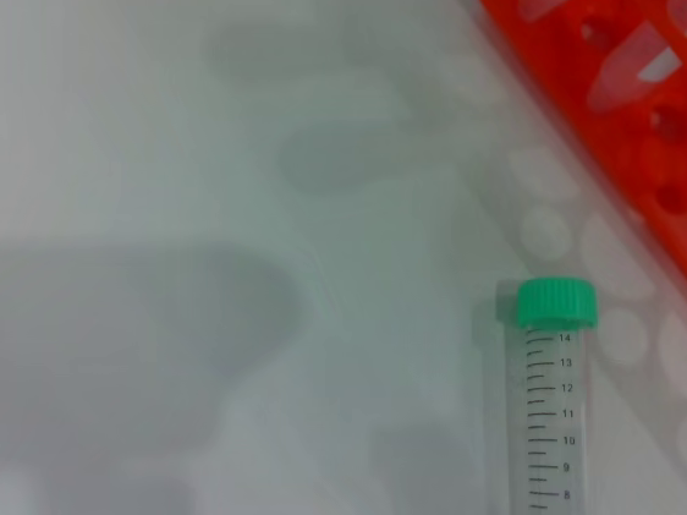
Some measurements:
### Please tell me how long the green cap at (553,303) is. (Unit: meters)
0.020 meters

